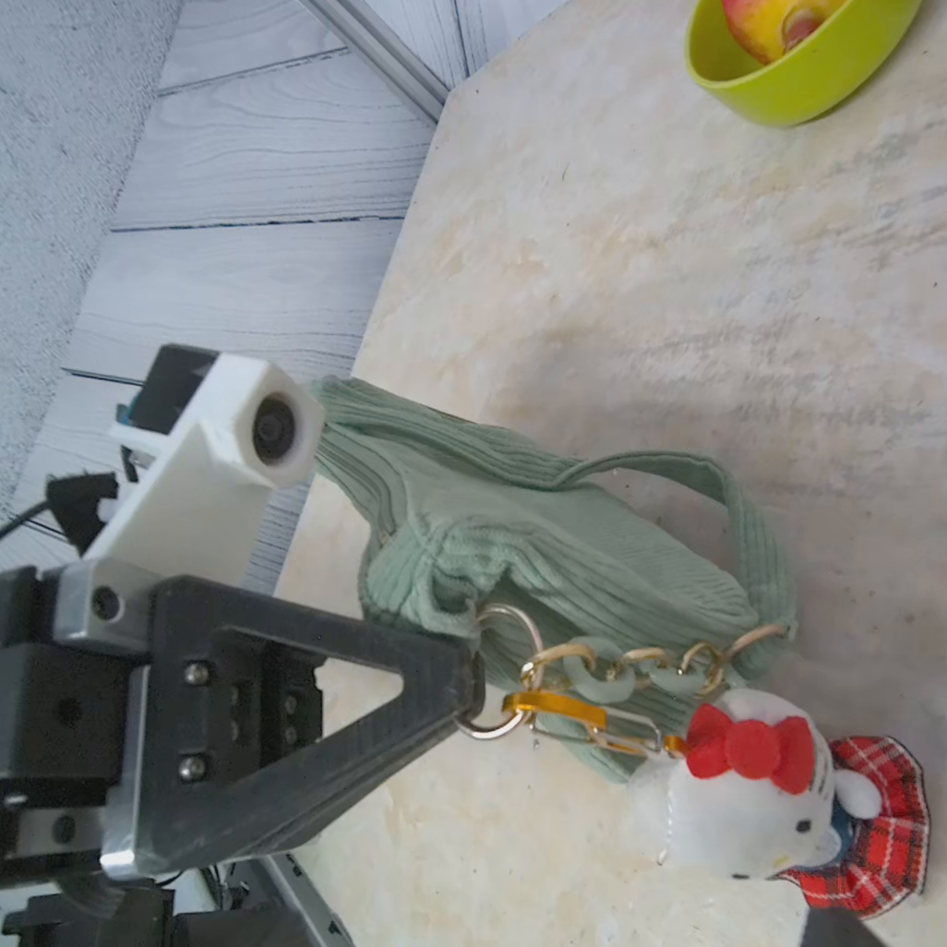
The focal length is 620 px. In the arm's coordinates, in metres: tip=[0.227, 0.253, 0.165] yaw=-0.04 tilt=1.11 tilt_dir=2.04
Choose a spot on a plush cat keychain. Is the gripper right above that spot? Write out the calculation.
Plush cat keychain: at (738, 809)
Spot straight below the gripper: (870, 894)
Error right in the image ≈ -0.006 m
Error up in the image ≈ 0.019 m
Image right, in the arm's axes = (cos(yaw), sin(yaw)) = (cos(-0.04), sin(-0.04)) = (0.999, -0.040)
Image up, in the arm's axes = (-sin(yaw), cos(yaw)) = (0.040, 0.999)
Move = error right × image right + error up × image up = -0.006 × (0.999, -0.040) + 0.019 × (0.040, 0.999) = (-0.005, 0.019) m
Target = tip + move = (0.227, 0.253) + (-0.005, 0.019) = (0.222, 0.272) m
Distance to move = √((-0.005)² + 0.019²) = 0.01965 m
Lined up (within 0.02 m)? 0.01965 < 0.02, so yes
